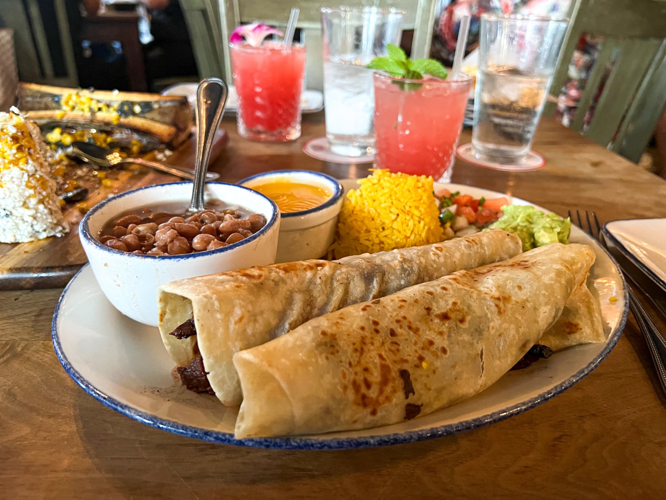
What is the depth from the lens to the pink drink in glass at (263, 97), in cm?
57.4
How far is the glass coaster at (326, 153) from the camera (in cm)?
55.7
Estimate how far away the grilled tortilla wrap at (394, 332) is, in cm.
22.4
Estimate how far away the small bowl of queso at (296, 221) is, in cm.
36.7
